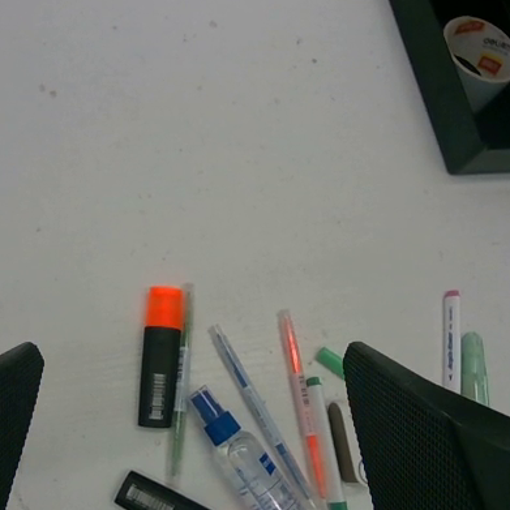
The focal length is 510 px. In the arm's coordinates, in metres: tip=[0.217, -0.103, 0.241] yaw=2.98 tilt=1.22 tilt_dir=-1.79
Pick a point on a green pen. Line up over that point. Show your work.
Green pen: at (178, 420)
Going straight down, the gripper lands at: (146, 447)
Gap right in the image: about 0.021 m
Gap up in the image: about 0.020 m
Image right, in the arm's axes = (cos(yaw), sin(yaw)) = (cos(2.98), sin(2.98)) = (-0.987, 0.161)
Image up, in the arm's axes = (-sin(yaw), cos(yaw)) = (-0.161, -0.987)
Move = gap right * image right + gap up * image up = 0.021 * (-0.987, 0.161) + 0.020 * (-0.161, -0.987) = (-0.024, -0.016) m
New position = tip + move = (0.217, -0.103) + (-0.024, -0.016) = (0.193, -0.119) m
Distance to move = sqrt((-0.024)^2 + (-0.016)^2) = 0.029 m
Lined up already (within 0.02 m)? 0.029 >= 0.02, so no
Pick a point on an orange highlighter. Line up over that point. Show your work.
Orange highlighter: at (286, 324)
Going straight down, the gripper lands at: (146, 447)
Gap right in the image: about 0.106 m
Gap up in the image: about 0.096 m
Image right, in the arm's axes = (cos(yaw), sin(yaw)) = (cos(2.98), sin(2.98)) = (-0.987, 0.161)
Image up, in the arm's axes = (-sin(yaw), cos(yaw)) = (-0.161, -0.987)
Move = gap right * image right + gap up * image up = 0.106 * (-0.987, 0.161) + 0.096 * (-0.161, -0.987) = (-0.120, -0.078) m
New position = tip + move = (0.217, -0.103) + (-0.120, -0.078) = (0.097, -0.181) m
Distance to move = sqrt((-0.120)^2 + (-0.078)^2) = 0.143 m
Lined up already (within 0.02 m)? 0.143 >= 0.02, so no
